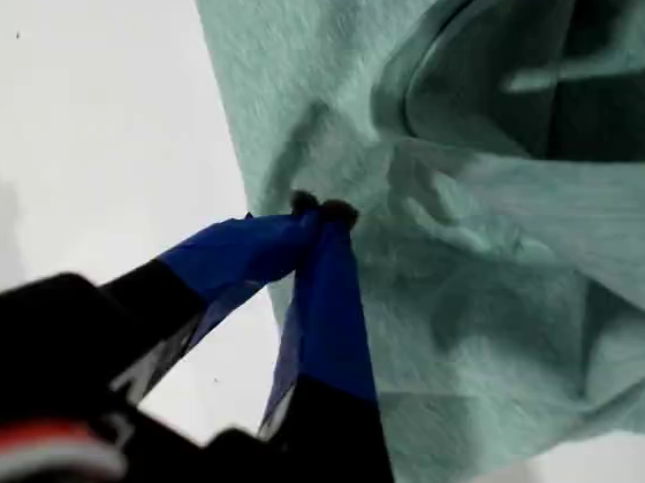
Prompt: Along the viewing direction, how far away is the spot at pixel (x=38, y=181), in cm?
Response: 25.6cm

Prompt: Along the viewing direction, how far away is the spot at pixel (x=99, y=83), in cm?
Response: 22.9cm

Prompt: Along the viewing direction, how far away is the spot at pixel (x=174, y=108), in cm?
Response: 22.1cm

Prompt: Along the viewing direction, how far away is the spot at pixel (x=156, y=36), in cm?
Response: 21.5cm

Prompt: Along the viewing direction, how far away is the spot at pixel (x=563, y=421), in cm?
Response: 17.2cm

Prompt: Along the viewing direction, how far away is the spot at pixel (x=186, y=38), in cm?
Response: 21.1cm

